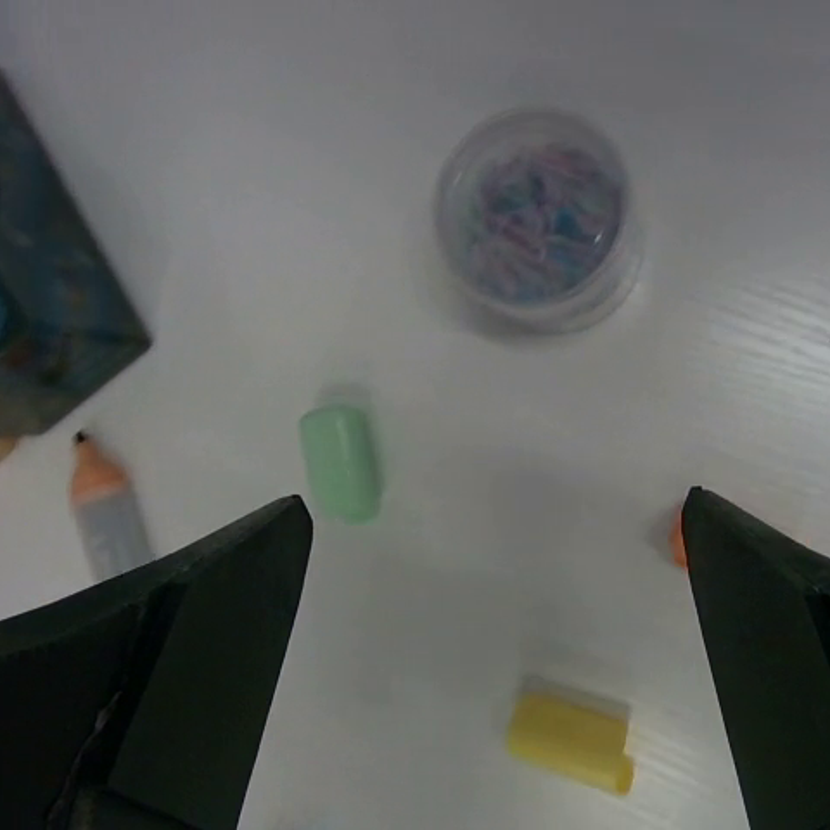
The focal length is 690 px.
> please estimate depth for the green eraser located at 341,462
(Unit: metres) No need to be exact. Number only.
0.25
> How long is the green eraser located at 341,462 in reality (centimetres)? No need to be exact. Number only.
4
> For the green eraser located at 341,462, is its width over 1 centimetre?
yes
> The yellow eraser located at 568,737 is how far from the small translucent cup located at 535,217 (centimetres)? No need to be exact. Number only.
17
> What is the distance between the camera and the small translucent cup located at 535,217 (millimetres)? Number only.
201
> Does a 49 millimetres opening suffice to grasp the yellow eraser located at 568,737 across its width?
yes
